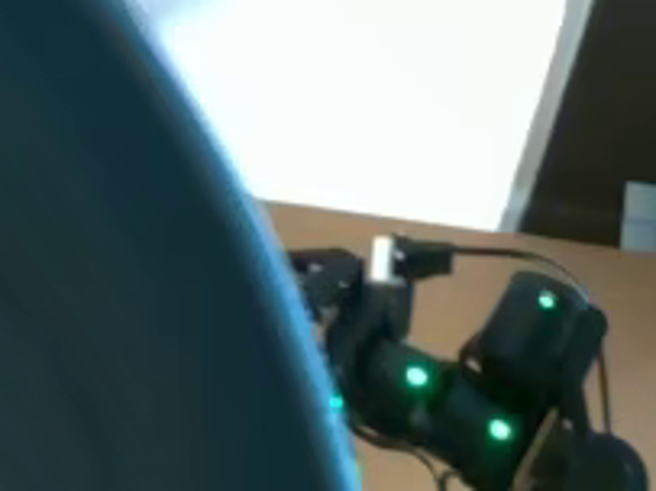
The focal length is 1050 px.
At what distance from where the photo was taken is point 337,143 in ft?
3.634

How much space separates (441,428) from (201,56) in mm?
485

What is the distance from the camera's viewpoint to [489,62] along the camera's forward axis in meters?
0.911

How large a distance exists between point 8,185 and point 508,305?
0.528m

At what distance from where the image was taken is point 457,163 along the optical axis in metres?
1.118

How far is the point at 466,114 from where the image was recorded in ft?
3.308

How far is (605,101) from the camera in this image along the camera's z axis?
2314 millimetres

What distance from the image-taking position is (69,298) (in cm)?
13.1

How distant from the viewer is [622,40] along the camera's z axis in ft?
7.190

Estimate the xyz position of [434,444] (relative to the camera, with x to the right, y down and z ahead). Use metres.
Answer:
(0.064, 0.118, 0.618)

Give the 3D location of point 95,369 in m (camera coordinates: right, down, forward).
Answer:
(-0.029, 0.016, 0.132)

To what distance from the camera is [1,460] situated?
0.138 meters

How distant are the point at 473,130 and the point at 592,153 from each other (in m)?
1.478

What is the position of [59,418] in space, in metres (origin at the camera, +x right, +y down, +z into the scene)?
(-0.034, 0.022, 0.136)

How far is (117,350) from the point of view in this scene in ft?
0.422
